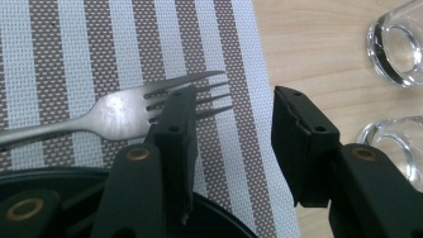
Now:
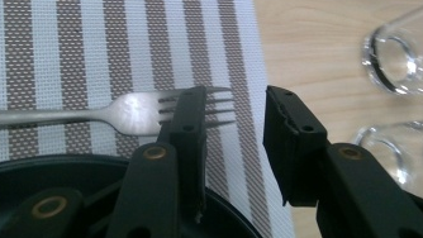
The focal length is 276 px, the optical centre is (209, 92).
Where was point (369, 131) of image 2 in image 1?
[377, 127]
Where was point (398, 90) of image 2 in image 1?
[405, 82]
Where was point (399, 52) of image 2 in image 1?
[404, 42]
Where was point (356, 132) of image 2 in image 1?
[363, 128]
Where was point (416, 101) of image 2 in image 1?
[422, 93]
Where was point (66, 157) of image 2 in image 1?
[41, 171]
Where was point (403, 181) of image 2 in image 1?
[412, 178]
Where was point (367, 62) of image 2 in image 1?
[372, 53]
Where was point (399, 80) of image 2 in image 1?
[406, 71]
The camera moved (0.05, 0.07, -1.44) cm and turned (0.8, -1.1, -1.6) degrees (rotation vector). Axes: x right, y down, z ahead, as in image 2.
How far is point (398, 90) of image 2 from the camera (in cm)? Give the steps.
In image 1: (405, 82)
Lens distortion: small
Corrected for the turn = (405, 82) rotated by (-0.8, 1.1, 1.6) degrees = (413, 91)
Shift in x = 413 - 398 = 15 px
Pixels from centre = 413 - 209 = 204 px
Depth = (focal length × move right - pixels from centre × move ahead) / shift = (276 × 0.05 - 204 × (-1.44)) / 15 = (13.8 - (-293.76)) / 15 = 307.56 / 15 = 20.5 cm
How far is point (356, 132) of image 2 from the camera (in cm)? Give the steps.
In image 1: (363, 128)
Lens distortion: small
Corrected for the turn = (363, 128) rotated by (-0.8, 1.1, 1.6) degrees = (369, 137)
Shift in x = 369 - 356 = 13 px
Pixels from centre = 369 - 209 = 160 px
Depth = (focal length × move right - pixels from centre × move ahead) / shift = (276 × 0.05 - 160 × (-1.44)) / 13 = (13.8 - (-230.4)) / 13 = 244.2 / 13 = 18.8 cm
